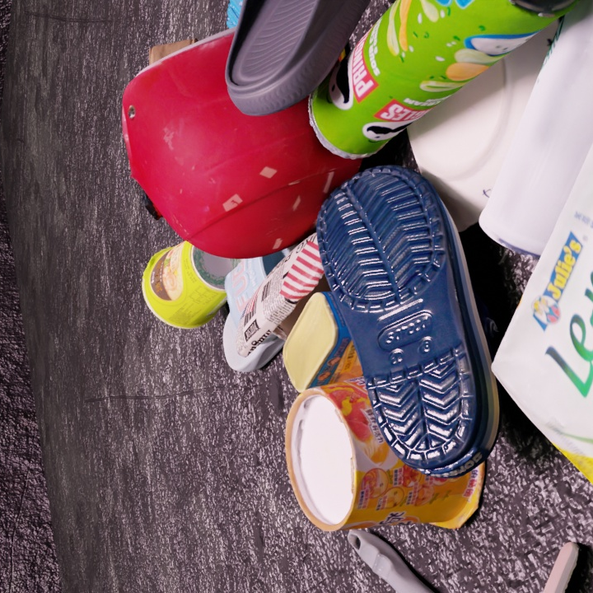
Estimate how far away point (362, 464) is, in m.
0.544
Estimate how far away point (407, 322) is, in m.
0.508
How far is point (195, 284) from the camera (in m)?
0.877
